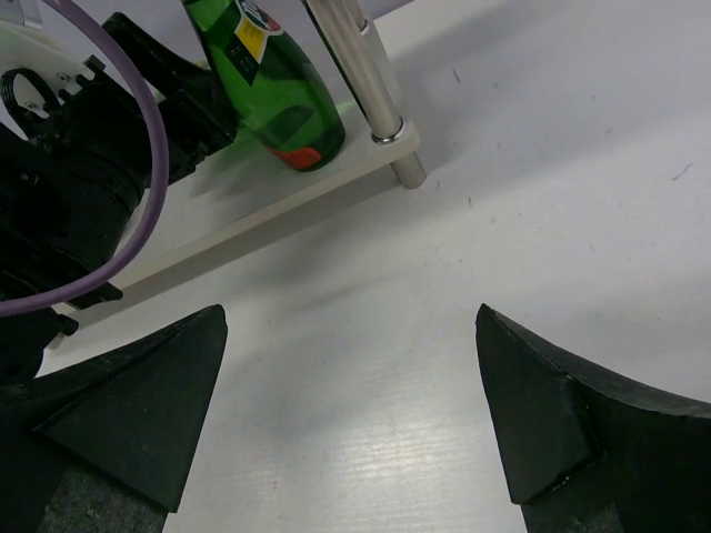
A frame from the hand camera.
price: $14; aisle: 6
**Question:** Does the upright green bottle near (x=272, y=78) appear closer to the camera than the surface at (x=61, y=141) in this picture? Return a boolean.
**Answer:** false

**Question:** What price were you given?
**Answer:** $14

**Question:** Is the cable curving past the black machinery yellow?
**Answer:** No, it's purple.

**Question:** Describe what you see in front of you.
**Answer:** My two dark gripper fingers reach in from the bottom corners over a scuffed white surface. Beyond them is a raised white shelf with a metal post, and a green bottle is on it. Black mechanical parts and a looping cable fill the left side.

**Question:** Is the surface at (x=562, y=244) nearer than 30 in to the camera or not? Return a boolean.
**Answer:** true

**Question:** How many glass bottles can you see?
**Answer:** Just one.

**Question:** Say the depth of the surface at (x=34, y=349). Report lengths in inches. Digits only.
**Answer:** 9.0

